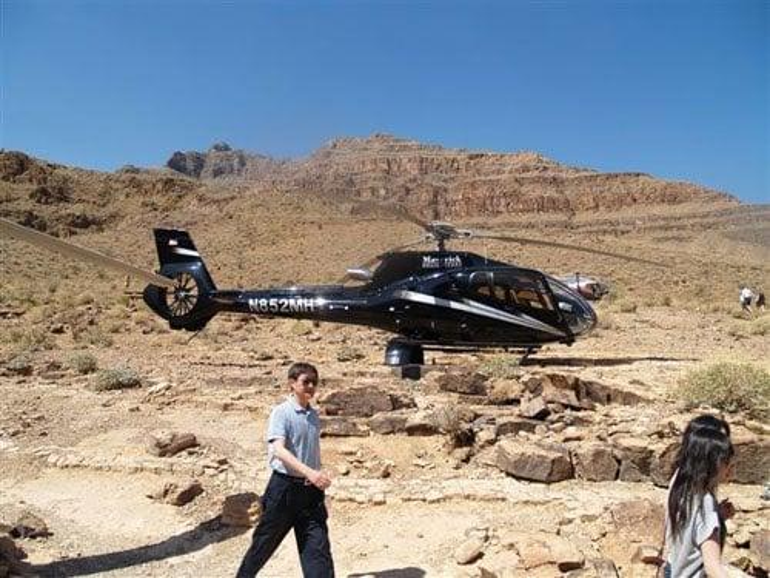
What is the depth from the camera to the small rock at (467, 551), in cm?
624.2
